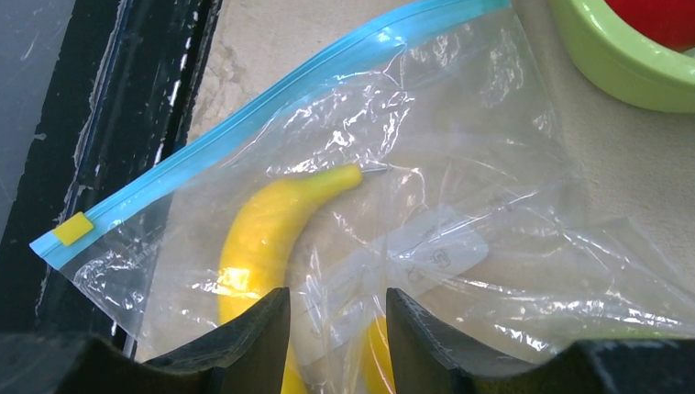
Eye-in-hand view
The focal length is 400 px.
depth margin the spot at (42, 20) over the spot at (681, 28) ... 0.15 m
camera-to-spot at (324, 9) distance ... 0.25 m
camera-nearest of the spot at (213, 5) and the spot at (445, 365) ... the spot at (445, 365)
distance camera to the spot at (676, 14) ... 0.15 m
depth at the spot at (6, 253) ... 0.28 m
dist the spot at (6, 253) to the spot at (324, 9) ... 0.28 m
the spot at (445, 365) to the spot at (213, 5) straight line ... 0.29 m
